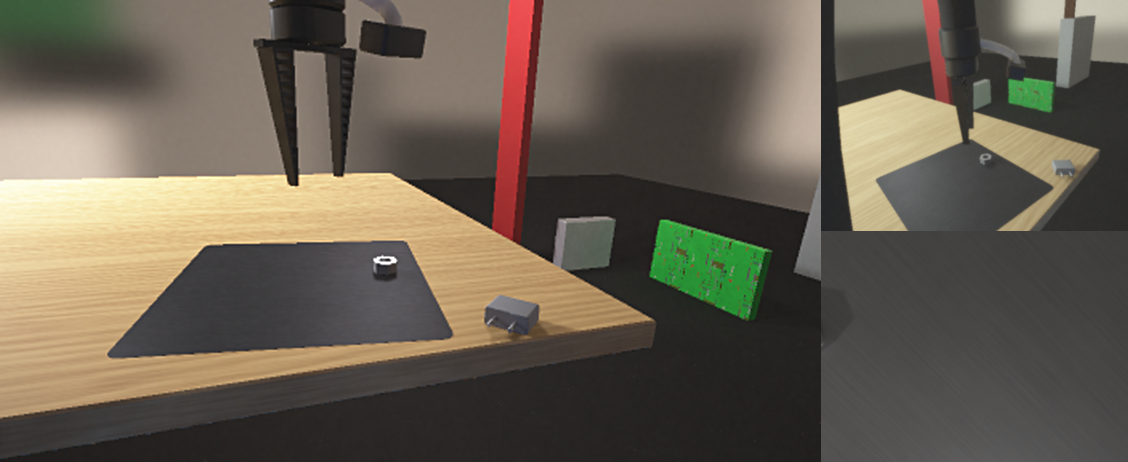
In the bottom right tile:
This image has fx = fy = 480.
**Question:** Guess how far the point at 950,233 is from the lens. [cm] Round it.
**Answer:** 22

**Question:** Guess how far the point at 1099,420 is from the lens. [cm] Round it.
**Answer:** 25

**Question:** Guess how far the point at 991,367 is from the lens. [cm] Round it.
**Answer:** 24

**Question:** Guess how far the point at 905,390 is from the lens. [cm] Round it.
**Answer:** 25

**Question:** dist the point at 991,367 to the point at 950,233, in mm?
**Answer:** 70

